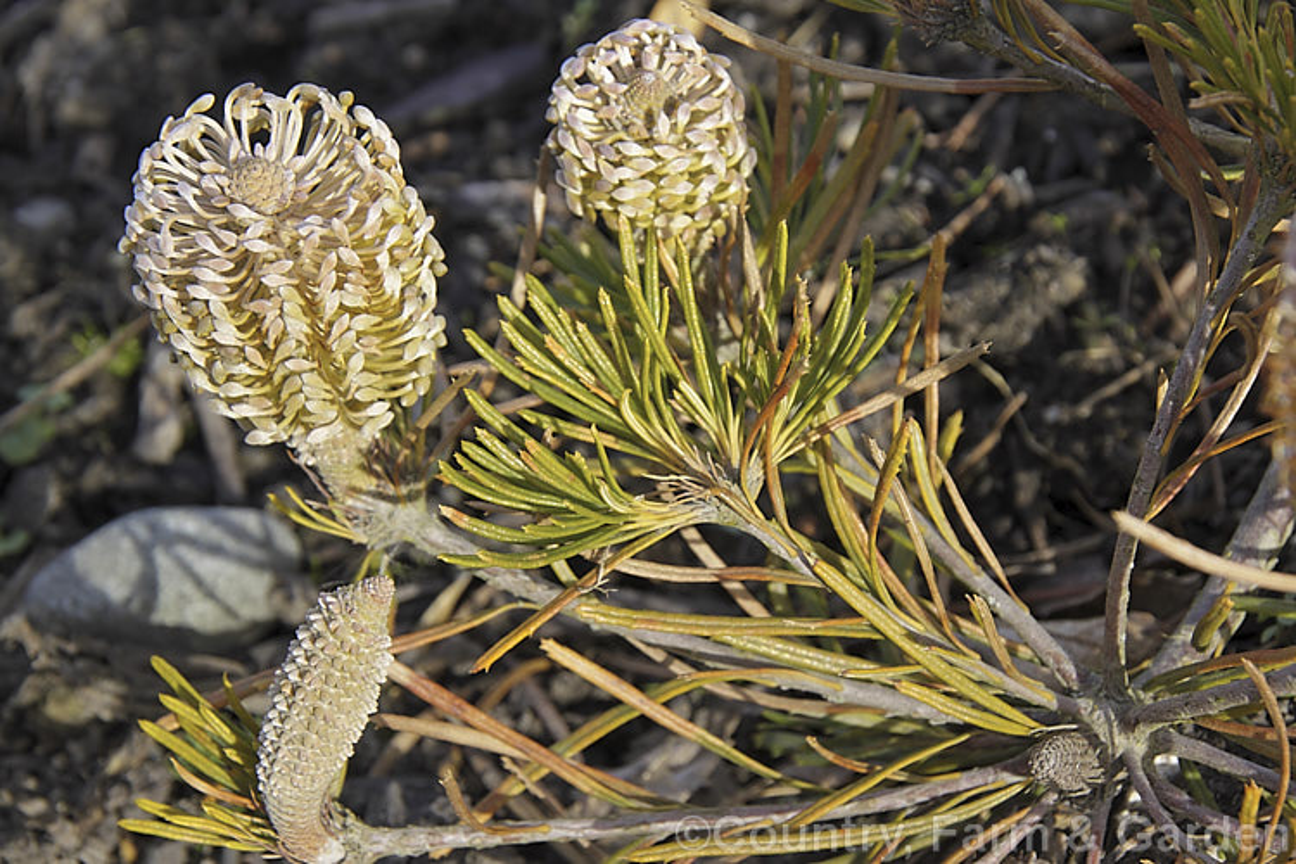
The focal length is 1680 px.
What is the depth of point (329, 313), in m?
0.282
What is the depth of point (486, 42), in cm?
55.3
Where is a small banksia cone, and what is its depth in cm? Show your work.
Location: (291, 265)
Endpoints: (208, 95), (367, 444)
Span in the image = sqrt((367 - 208)**2 + (444 - 95)**2) = 384 px
True span ~ 6.6 cm
Distance = focal length * true span / span in the image = 1680 * 6.6 / 384 = 28.9 cm
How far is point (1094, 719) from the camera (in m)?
0.319
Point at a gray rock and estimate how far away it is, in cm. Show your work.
Location: (171, 579)
Endpoints: (23, 600), (299, 562)
Span in the image = sqrt((299 - 23)**2 + (600 - 562)**2) = 279 px
True span ~ 7.1 cm
Distance = focal length * true span / span in the image = 1680 * 7.1 / 279 = 42.8 cm
